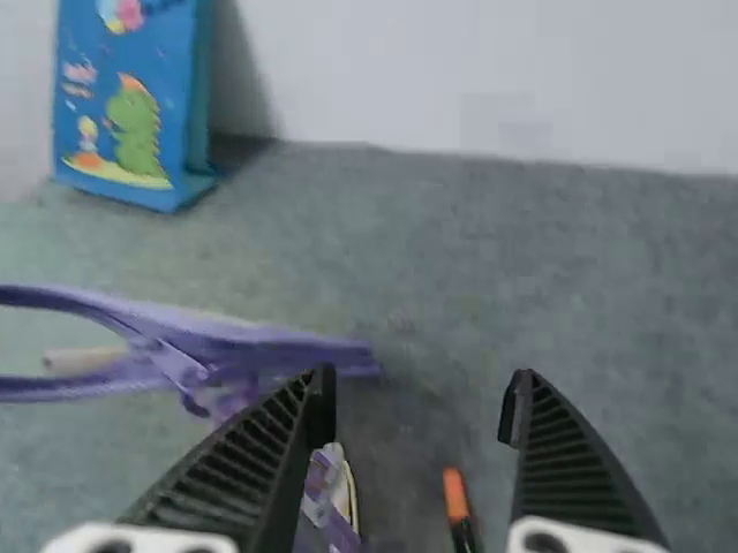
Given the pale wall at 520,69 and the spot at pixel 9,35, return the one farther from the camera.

the spot at pixel 9,35

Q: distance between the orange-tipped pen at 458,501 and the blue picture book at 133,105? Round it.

47 cm

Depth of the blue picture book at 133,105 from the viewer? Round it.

51 cm

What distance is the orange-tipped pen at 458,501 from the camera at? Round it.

27 cm

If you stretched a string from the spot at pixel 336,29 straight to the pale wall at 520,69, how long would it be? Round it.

17 cm

